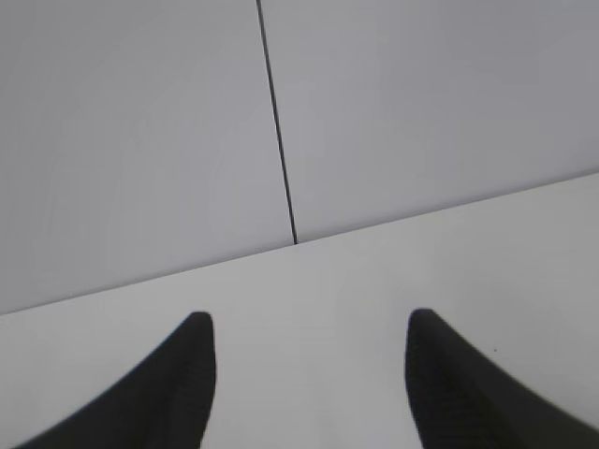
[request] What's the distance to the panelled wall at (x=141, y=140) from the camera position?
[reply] 0.395 m.
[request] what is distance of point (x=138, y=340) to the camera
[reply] 0.399 m.
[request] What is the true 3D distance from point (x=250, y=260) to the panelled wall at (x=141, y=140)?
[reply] 0.157 m.
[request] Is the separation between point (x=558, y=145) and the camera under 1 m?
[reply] Yes.
